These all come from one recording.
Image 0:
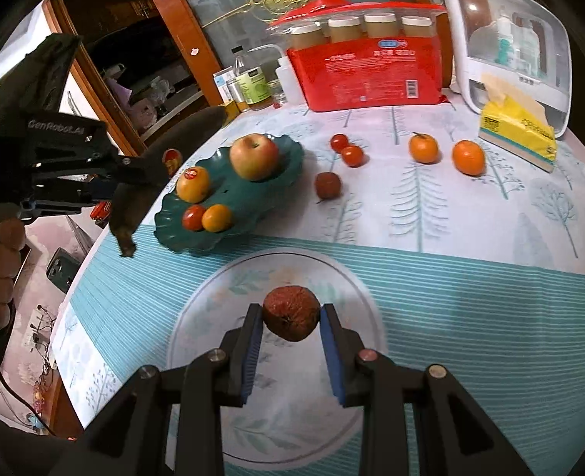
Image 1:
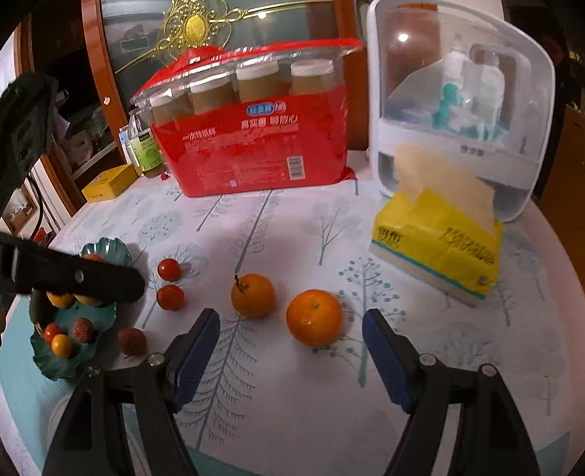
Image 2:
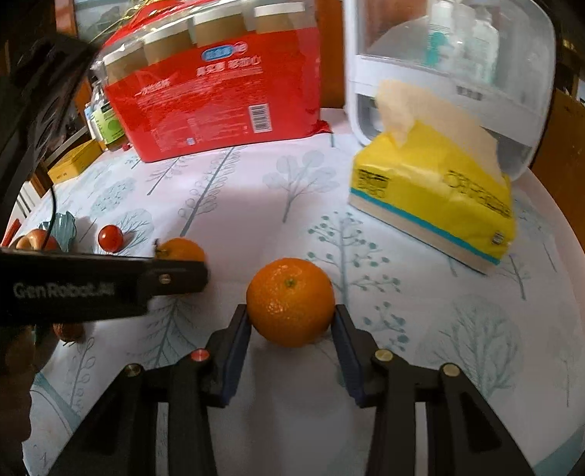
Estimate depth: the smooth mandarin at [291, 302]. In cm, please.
9.9
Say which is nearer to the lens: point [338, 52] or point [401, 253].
point [401, 253]
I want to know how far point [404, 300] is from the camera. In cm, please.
13.4
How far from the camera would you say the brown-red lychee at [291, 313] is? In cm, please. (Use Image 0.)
10.7
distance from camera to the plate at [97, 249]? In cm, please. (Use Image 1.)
28.6
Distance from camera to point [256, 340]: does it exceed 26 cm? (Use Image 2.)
nope
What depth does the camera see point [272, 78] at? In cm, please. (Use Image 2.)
21.7
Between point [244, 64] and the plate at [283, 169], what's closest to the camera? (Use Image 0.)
plate at [283, 169]
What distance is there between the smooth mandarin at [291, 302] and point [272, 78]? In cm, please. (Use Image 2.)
23.6
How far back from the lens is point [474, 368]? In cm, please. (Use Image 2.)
9.5
